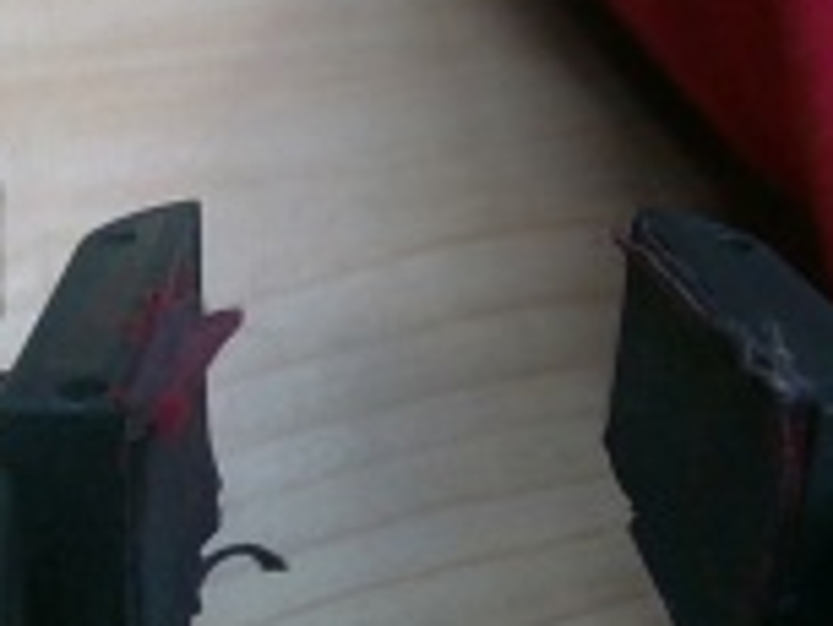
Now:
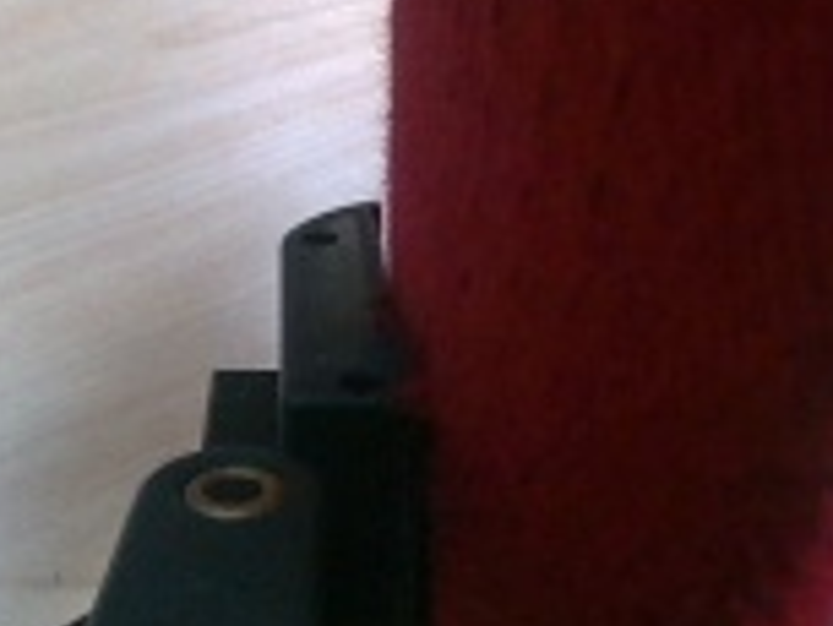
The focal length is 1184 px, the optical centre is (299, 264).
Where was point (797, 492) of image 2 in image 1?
on the gripper
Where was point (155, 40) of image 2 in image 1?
out of view
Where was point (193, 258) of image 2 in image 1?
out of view
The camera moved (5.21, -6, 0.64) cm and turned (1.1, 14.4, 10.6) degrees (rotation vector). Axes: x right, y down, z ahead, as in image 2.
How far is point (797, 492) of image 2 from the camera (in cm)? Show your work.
Match in image 1: it moves with the camera, so can't triangulate
Depth ~ 5.3 cm
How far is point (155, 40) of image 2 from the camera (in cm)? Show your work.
Match in image 1: out of view, so can't triangulate
Depth ~ 26.9 cm
